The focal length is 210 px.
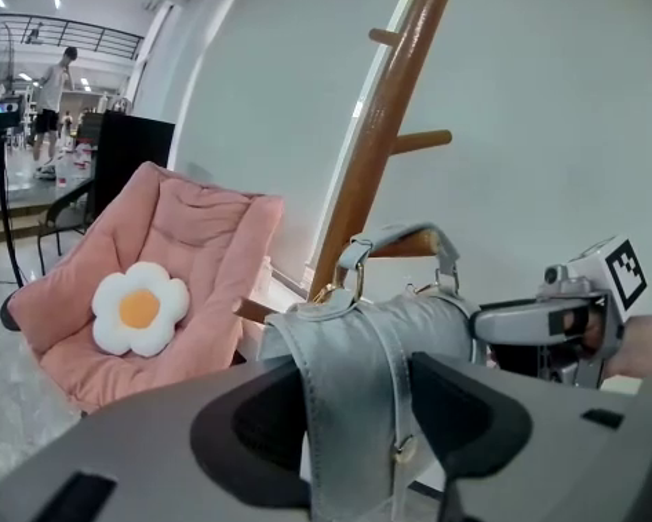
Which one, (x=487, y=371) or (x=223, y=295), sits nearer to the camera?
(x=487, y=371)

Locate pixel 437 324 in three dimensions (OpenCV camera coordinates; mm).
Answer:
(63, 37, 106)

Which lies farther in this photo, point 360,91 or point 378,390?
point 360,91

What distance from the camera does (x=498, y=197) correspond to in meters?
0.44

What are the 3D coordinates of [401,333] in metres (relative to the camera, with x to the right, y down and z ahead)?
(0.037, 0.037, 0.095)

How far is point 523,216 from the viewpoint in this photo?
405mm

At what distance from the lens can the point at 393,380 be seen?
0.08m

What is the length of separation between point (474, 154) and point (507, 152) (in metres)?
0.10

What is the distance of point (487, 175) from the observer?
1.451 ft

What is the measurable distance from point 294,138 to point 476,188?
714 mm

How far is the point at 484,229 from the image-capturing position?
0.47 metres

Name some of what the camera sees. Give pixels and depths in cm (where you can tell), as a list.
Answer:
- backpack (359,358): 8.2 cm
- top handle (400,243)
- coat rack (390,109): 14.3 cm

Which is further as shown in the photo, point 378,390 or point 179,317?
point 179,317

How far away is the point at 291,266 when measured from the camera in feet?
2.97

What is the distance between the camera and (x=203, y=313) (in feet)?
1.73

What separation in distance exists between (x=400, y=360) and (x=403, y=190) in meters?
0.60

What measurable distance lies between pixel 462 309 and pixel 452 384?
0.08 meters

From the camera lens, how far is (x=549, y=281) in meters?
0.14
